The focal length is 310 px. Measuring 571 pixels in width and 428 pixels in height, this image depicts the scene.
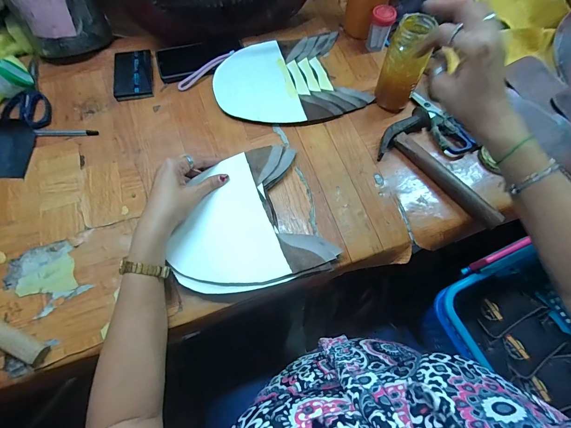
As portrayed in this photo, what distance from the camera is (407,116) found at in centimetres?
53.2

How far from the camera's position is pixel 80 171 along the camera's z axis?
0.485 m

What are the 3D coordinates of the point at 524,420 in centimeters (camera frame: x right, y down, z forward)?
(16.2, 14.0, 20.8)

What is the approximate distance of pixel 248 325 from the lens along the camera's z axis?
0.602 meters

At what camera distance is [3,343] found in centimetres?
37.0

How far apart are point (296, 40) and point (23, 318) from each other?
63.4 centimetres

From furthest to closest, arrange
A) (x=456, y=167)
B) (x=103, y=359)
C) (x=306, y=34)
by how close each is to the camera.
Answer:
1. (x=306, y=34)
2. (x=456, y=167)
3. (x=103, y=359)

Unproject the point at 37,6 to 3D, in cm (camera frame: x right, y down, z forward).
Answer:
(-41.0, -34.3, 50.7)

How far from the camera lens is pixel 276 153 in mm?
478

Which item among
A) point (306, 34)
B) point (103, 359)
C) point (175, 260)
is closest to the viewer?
point (103, 359)

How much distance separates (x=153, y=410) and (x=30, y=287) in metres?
0.237

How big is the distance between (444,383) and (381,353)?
0.439 feet

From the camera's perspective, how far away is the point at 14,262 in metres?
0.421

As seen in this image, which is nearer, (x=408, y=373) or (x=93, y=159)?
(x=408, y=373)

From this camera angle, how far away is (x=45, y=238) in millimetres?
438

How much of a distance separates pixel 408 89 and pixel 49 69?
0.654 m

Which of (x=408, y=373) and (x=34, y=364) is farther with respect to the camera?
(x=34, y=364)

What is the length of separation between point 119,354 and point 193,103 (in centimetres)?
41.3

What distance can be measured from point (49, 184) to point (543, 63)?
0.876m

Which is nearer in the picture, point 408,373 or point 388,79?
point 408,373

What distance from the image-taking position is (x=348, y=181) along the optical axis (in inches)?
18.89

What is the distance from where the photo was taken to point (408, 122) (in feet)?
1.640

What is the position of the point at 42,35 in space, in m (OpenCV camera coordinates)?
(-0.424, -0.311, 0.533)
